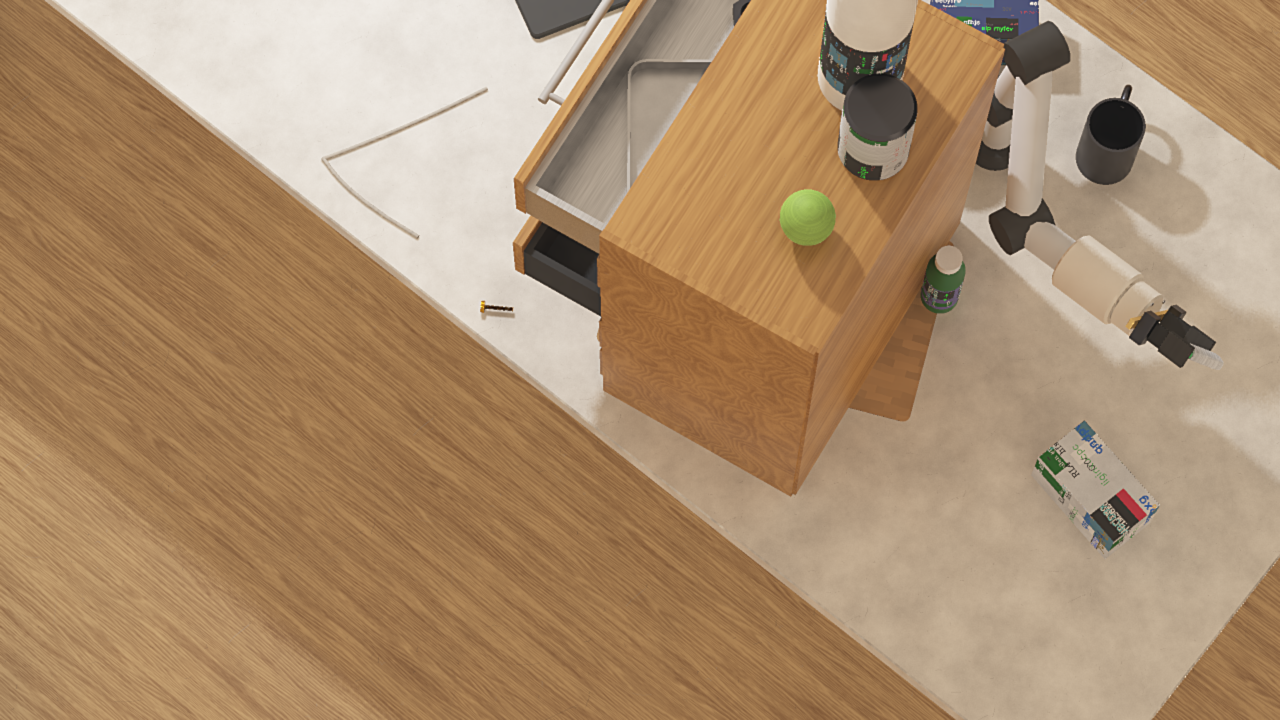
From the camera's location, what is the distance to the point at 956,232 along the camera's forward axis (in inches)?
151.42

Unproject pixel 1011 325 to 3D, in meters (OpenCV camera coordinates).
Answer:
(0.434, -0.040, 3.808)

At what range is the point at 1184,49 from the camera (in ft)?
15.26

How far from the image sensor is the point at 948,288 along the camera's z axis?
3732 millimetres

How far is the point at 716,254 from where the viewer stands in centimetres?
330.8

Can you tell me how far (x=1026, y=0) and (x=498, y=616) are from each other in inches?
44.48

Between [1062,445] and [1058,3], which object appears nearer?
[1062,445]

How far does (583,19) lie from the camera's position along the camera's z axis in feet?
12.88

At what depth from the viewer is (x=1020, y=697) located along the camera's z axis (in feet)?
12.01

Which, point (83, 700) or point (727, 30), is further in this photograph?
point (83, 700)

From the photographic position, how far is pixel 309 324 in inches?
177.52

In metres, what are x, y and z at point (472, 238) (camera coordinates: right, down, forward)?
(-0.198, -0.143, 3.842)

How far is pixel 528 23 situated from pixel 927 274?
586mm

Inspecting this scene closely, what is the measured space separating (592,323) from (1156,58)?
47.88 inches

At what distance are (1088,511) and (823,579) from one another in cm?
30.9

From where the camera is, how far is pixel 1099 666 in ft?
12.05

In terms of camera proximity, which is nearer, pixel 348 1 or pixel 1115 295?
pixel 1115 295
